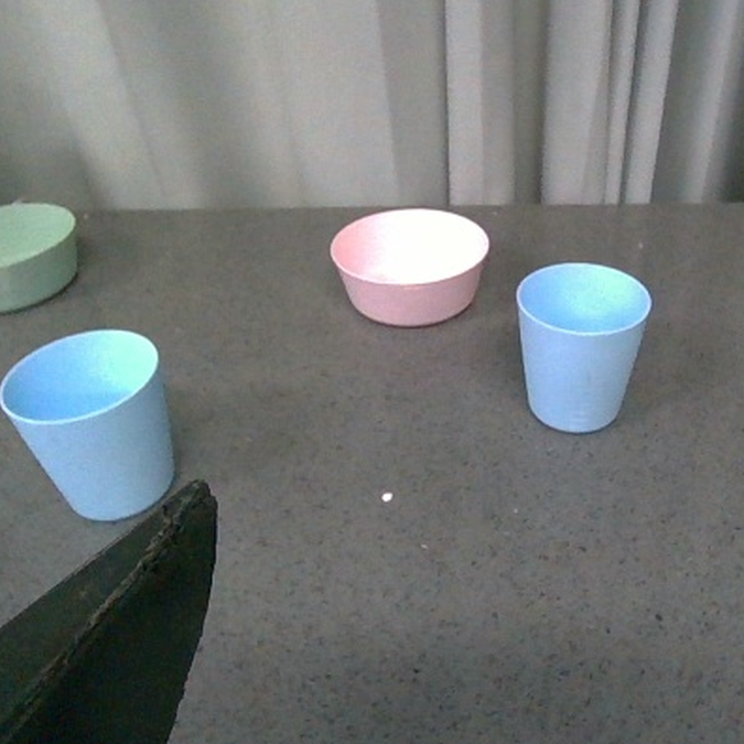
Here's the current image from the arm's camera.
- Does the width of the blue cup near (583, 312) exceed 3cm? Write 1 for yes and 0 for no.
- 1
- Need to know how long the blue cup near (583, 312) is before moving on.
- Based on the photo, the length of the blue cup near (583, 312) is estimated at 10.2cm.
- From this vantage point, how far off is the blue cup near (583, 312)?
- The blue cup near (583, 312) appears at a camera distance of 47.7cm.
